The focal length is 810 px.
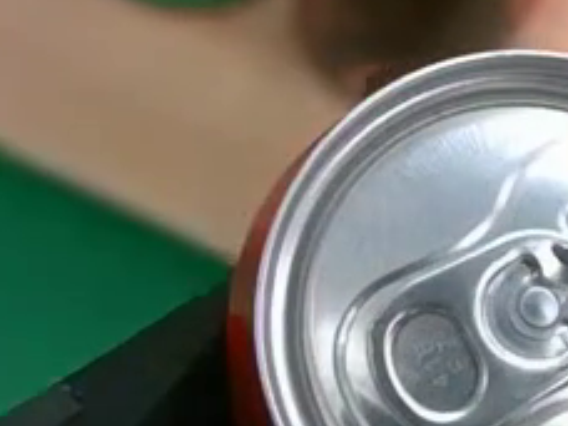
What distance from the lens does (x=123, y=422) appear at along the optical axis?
0.07 metres

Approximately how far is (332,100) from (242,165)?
0.03 metres

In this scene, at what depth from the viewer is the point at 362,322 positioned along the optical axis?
0.08 meters

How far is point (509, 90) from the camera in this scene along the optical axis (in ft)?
0.28

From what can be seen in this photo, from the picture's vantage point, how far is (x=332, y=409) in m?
0.08

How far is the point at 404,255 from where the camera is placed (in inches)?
3.20

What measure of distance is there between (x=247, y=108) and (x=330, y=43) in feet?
0.11

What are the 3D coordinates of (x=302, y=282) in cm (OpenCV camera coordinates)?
(0.2, 0.7, 8.1)

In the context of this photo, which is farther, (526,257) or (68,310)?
(68,310)

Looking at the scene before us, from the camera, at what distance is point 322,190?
3.28 inches

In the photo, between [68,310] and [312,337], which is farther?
[68,310]

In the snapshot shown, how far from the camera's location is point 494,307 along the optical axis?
7.8 centimetres

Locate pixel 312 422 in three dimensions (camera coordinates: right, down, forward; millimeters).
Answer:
(3, 19, 77)

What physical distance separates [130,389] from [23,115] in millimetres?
173

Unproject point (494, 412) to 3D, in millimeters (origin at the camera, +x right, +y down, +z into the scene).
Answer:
(20, 19, 76)

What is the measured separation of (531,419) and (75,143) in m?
0.18

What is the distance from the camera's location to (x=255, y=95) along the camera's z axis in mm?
236

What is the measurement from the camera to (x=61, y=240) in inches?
10.73

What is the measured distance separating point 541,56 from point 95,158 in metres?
0.17

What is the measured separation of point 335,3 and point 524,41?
3.10 inches
